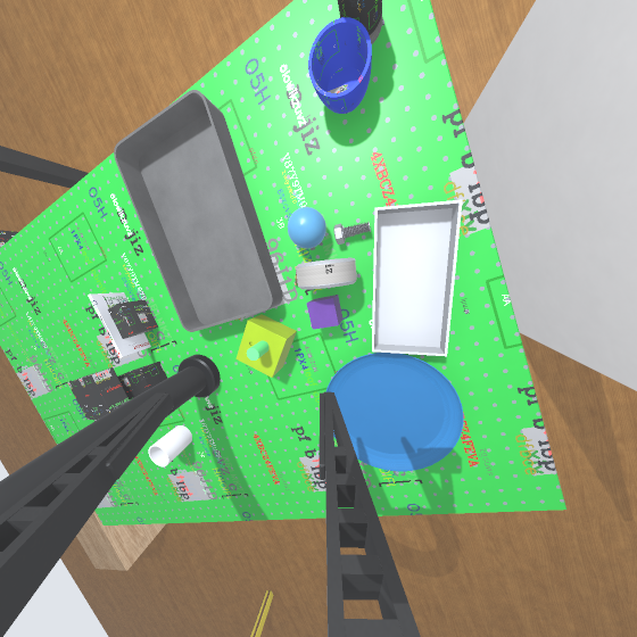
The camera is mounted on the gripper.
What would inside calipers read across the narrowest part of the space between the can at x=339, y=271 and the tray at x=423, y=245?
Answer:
Approx. 23 mm
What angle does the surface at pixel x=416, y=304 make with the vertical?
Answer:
Approx. 90 degrees
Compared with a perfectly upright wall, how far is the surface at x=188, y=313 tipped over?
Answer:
Approx. 1 degree
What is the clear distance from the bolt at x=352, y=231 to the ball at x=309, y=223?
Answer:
Approx. 11 mm
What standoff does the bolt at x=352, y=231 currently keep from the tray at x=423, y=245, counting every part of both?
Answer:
Approx. 6 mm
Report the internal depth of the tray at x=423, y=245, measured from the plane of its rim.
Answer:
Approx. 27 mm
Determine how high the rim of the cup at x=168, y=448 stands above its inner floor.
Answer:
Approx. 57 mm
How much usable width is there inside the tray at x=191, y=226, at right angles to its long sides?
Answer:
Approx. 185 mm
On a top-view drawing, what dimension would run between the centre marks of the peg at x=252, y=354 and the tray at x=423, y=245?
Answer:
Approx. 246 mm
